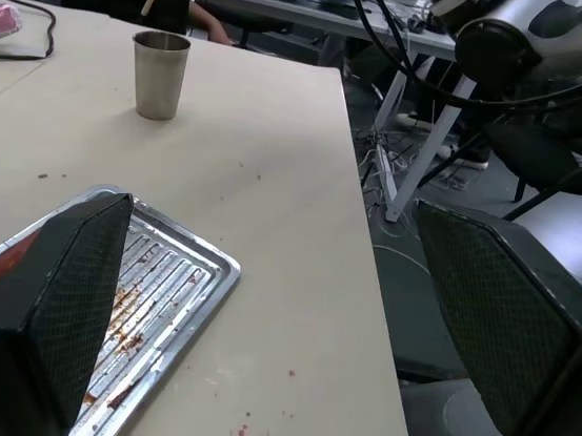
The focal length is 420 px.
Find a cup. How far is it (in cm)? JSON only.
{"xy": [162, 52], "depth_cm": 41.1}
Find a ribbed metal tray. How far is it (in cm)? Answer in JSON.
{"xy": [176, 277], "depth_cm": 28.1}
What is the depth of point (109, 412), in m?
0.20
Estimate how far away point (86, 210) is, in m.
0.08
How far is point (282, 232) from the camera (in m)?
0.34
